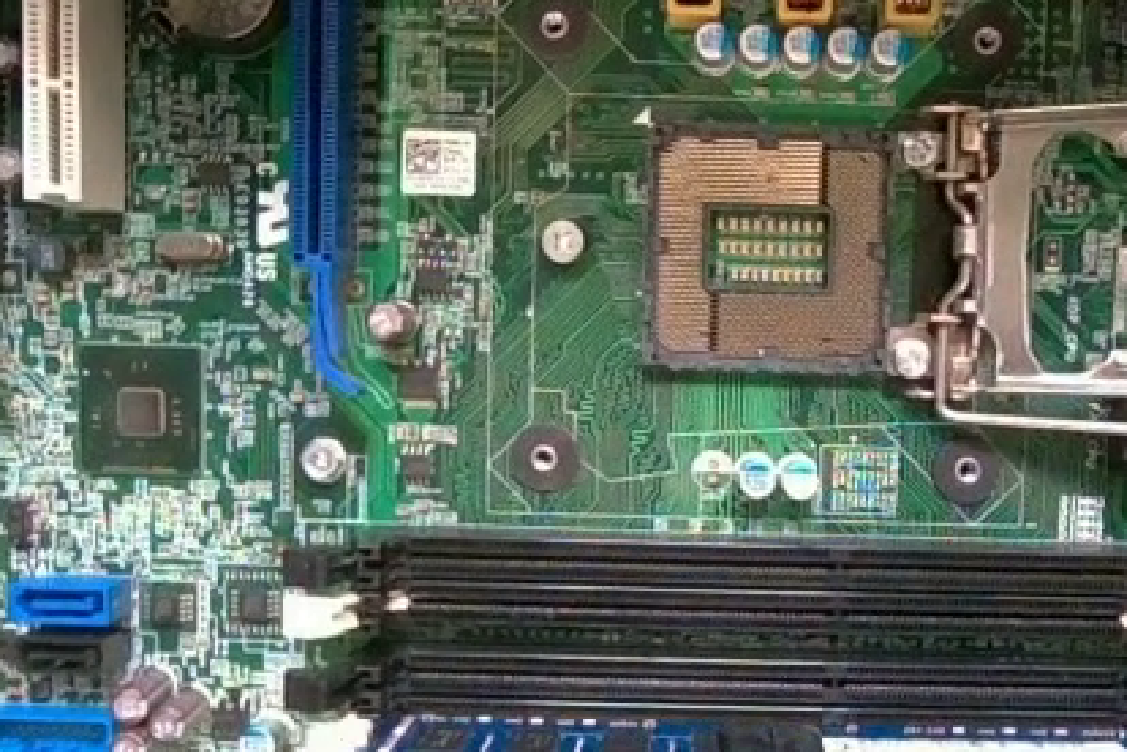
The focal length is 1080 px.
### Scanning upward from the bottom edge of the image, which of the empty processor socket or the ram do you hit first?
[A] the ram
[B] the empty processor socket
A

### Starting above the ram, does the gripper need to move left in the image to reach the empty processor socket?
[A] no
[B] yes
A

### Suppose a calibration error shifted a marker from the ram to the empty processor socket. In which direction is the shift, right or left?
[A] left
[B] right
B

